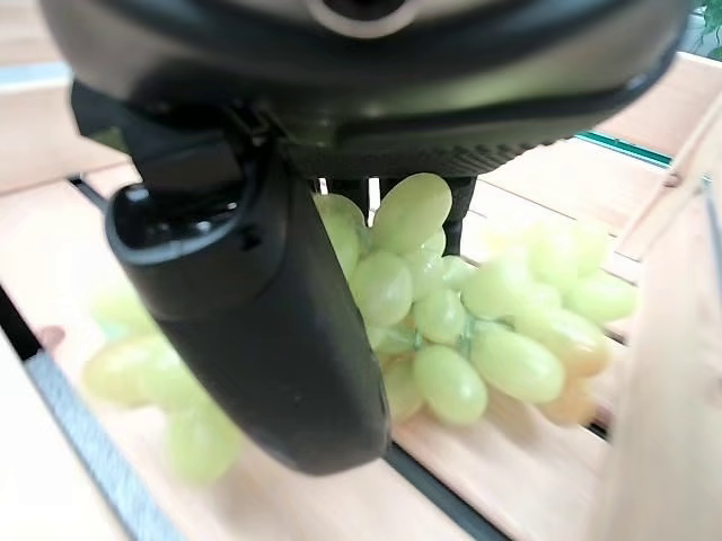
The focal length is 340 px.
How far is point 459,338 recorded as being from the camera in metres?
0.119

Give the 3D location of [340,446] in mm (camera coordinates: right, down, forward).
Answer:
(-5, 40, 81)

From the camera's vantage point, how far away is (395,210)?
0.349 ft

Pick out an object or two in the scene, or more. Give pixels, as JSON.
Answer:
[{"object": "green grapes", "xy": [451, 327]}]

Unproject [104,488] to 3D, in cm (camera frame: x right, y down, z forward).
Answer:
(-8.4, 6.8, 11.0)

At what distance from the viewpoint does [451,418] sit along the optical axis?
117mm

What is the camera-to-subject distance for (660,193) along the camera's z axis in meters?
0.219

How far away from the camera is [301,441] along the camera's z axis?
77 mm

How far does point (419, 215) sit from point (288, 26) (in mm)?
71

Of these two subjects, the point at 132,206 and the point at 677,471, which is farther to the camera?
the point at 677,471

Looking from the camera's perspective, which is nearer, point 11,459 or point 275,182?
point 275,182

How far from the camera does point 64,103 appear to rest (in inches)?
8.72

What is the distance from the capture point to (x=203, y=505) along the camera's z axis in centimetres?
10.8

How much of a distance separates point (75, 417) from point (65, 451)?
12mm

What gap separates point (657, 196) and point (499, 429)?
0.655 feet

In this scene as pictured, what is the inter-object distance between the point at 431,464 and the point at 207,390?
9.4 centimetres

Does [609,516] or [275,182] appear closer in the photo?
[275,182]

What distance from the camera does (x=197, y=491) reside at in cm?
11.0
